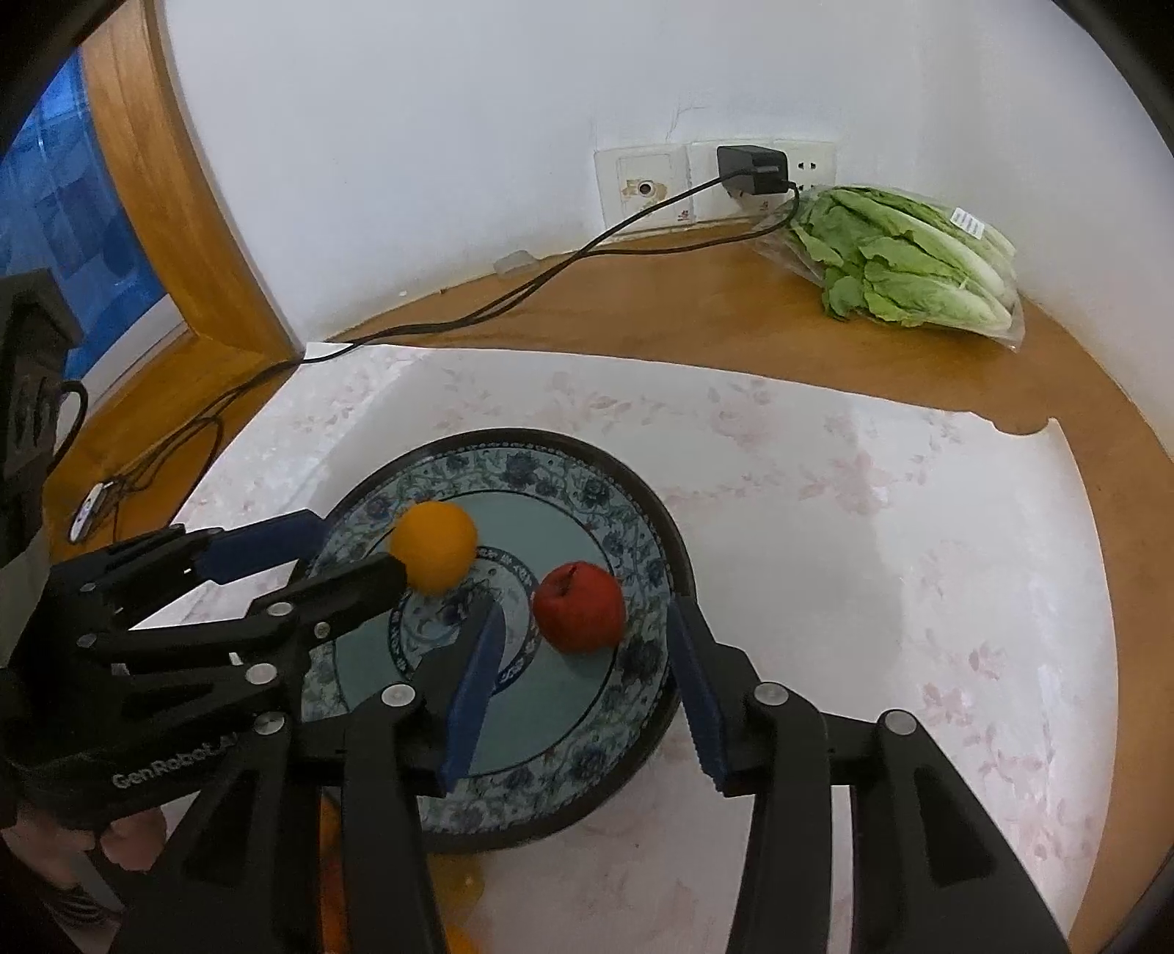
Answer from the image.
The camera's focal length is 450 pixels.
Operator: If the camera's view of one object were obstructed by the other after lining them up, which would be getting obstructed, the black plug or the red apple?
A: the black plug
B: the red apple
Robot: A
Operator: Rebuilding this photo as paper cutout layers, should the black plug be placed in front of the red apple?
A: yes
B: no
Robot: B
